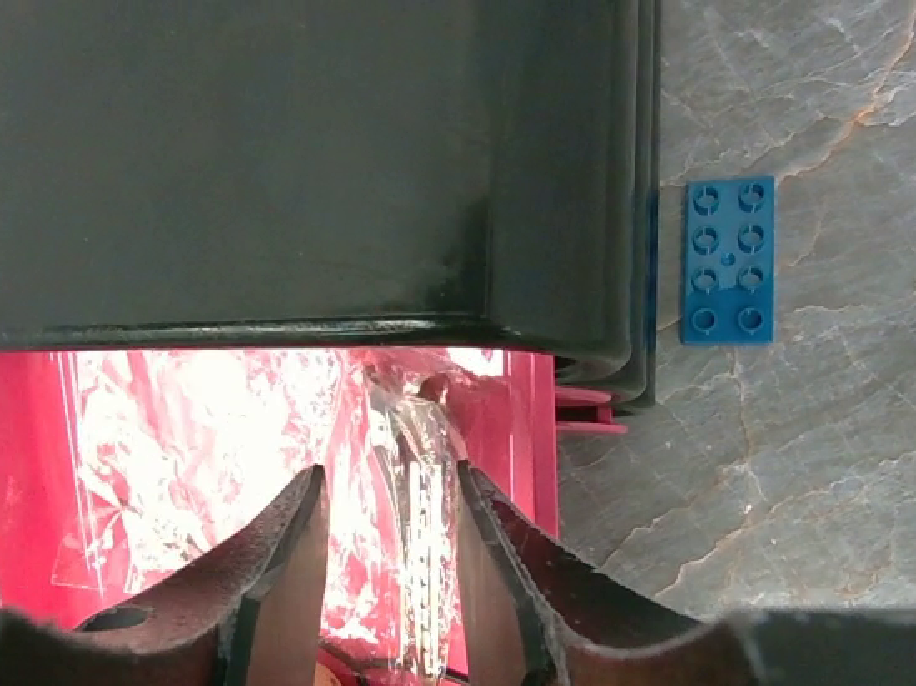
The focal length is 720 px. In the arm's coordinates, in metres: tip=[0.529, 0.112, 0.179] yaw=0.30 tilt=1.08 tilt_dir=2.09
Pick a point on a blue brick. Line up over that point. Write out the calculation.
Blue brick: pixel (726, 258)
Spot straight below the gripper: (450, 488)
Offset right in the image ~ 0.077 m
Offset up in the image ~ 0.089 m
Image right, in the arm's axes = (cos(yaw), sin(yaw)) = (cos(0.30), sin(0.30)) = (0.955, 0.296)
Image up, in the arm's axes = (-sin(yaw), cos(yaw)) = (-0.296, 0.955)
Move = offset right * image right + offset up * image up = 0.077 * (0.955, 0.296) + 0.089 * (-0.296, 0.955) = (0.047, 0.108) m
Goal = tip + move = (0.529, 0.112) + (0.047, 0.108) = (0.576, 0.220) m
Distance to move = sqrt(0.047**2 + 0.108**2) = 0.118 m
Lined up already (within 0.02 m)? 0.118 >= 0.02, so no
